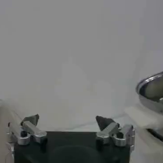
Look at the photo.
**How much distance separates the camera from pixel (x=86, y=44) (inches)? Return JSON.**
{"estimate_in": 23.9}

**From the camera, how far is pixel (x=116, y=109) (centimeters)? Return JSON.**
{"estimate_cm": 68.1}

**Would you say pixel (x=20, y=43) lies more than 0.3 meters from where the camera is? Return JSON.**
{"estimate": true}

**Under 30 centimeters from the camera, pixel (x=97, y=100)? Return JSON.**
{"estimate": false}

